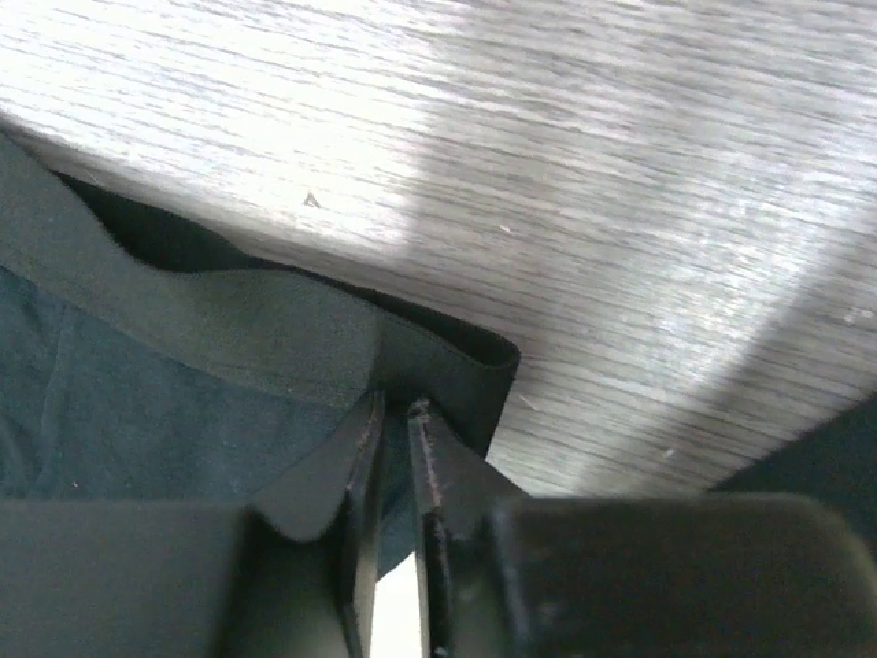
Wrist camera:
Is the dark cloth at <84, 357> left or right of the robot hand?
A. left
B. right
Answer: A. left
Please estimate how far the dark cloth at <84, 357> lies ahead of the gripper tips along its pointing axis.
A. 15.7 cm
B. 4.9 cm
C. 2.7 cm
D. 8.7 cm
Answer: C. 2.7 cm
